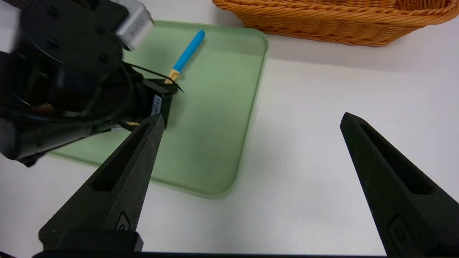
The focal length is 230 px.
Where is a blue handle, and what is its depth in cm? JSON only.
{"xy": [193, 46], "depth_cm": 37.4}
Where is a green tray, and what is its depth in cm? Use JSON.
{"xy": [196, 165], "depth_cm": 32.3}
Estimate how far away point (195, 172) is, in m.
0.319
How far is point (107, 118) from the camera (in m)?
0.208
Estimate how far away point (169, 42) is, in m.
0.404
